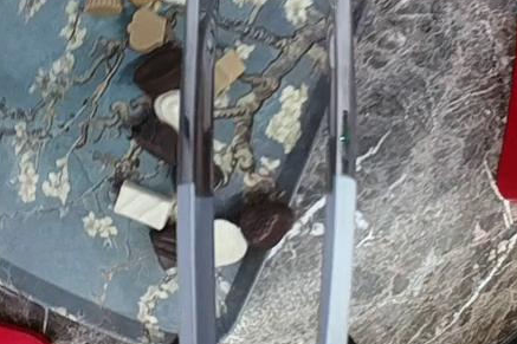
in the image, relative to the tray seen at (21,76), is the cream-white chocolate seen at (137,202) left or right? right
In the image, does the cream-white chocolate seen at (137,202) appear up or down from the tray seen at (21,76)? down
